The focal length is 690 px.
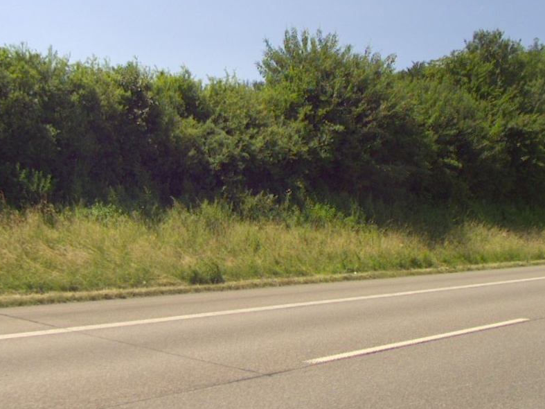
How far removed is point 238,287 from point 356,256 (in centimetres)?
962

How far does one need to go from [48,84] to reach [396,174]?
714 inches

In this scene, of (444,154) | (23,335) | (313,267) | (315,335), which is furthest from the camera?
(444,154)

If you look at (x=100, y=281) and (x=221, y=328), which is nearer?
(x=221, y=328)

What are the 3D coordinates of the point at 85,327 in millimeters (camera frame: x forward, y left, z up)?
(9922, 2780, -1767)

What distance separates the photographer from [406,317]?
1213 cm

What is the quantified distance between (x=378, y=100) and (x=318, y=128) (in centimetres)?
418

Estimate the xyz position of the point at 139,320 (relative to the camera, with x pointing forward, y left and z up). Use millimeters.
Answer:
(10886, 2150, -1803)

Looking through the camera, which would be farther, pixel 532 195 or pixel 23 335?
pixel 532 195

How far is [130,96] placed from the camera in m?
25.0

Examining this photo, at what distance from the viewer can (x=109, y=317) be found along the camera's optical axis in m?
11.2

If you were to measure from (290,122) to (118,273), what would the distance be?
651 inches

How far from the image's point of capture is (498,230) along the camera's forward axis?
38870 mm

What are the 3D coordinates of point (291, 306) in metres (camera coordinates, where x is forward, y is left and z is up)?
(13.43, -0.33, -1.89)

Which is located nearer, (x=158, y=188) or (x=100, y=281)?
(x=100, y=281)

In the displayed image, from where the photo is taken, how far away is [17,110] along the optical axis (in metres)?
20.7

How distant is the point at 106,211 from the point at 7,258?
529 cm

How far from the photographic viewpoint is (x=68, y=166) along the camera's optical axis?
22.2 meters

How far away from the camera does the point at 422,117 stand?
39691 millimetres

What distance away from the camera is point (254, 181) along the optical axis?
1175 inches

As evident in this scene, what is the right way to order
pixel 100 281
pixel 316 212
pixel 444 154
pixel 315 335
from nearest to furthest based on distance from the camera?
1. pixel 315 335
2. pixel 100 281
3. pixel 316 212
4. pixel 444 154

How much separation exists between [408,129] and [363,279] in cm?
1932

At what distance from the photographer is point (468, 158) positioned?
4373 cm
